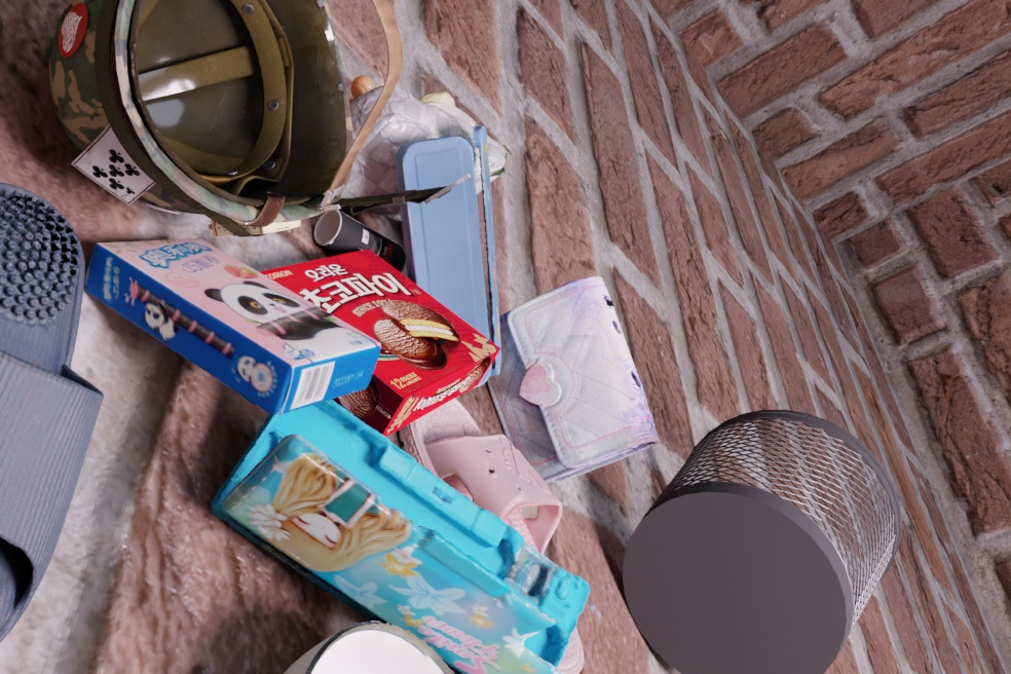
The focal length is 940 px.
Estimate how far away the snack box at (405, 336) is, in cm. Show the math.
Endpoints: (310, 260), (407, 426)
Real size: about 13.6 cm
Apparent size = sqrt((407 - 310)^2 + (426 - 260)^2) = 192 px
Distance from the camera = focal length * real size / apparent size = 940 * 13.6 / 192 = 66.6 cm
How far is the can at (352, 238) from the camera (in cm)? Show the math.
Endpoints: (315, 221), (402, 269)
Real size: about 8.1 cm
Apparent size = sqrt((402 - 315)^2 + (269 - 221)^2) = 99 px
Distance from the camera = focal length * real size / apparent size = 940 * 8.1 / 99 = 76.9 cm
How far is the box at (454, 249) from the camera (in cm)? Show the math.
Endpoints: (478, 127), (496, 345)
Real size: about 17.8 cm
Apparent size = sqrt((496 - 478)^2 + (345 - 127)^2) = 219 px
Distance from the camera = focal length * real size / apparent size = 940 * 17.8 / 219 = 76.4 cm
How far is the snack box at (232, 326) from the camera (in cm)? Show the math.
Endpoints: (98, 242), (351, 391)
Real size: about 16.9 cm
Apparent size = sqrt((351 - 98)^2 + (391 - 242)^2) = 294 px
Distance from the camera = focal length * real size / apparent size = 940 * 16.9 / 294 = 54.0 cm
